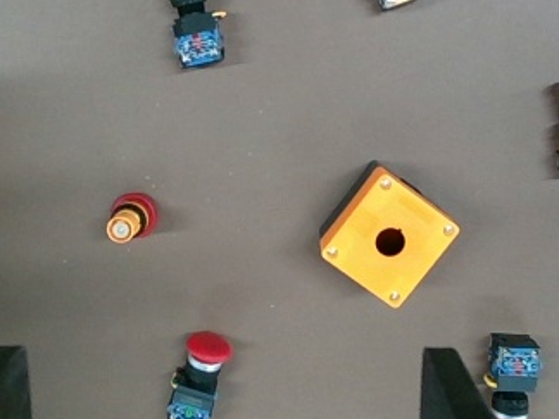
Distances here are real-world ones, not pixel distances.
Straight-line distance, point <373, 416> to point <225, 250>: 195 mm.
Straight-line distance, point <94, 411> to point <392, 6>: 428 mm.
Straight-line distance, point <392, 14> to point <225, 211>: 208 mm.
